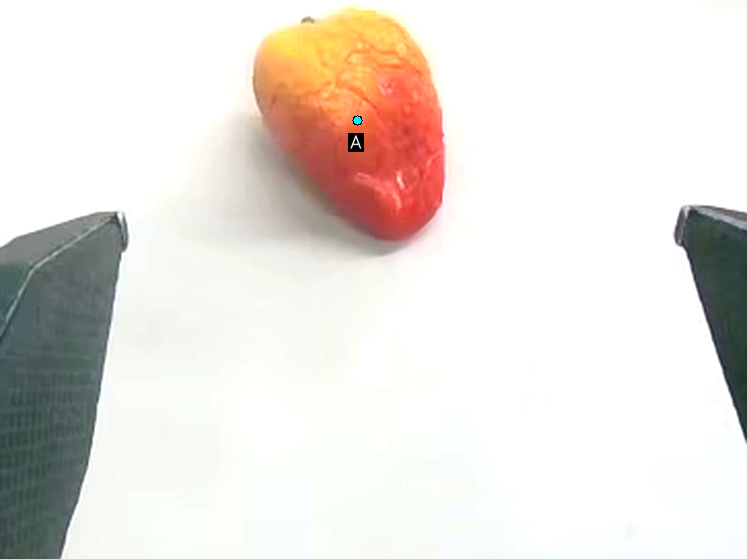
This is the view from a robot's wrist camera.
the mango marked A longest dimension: 7 cm
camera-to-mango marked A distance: 23 cm
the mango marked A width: 5 cm
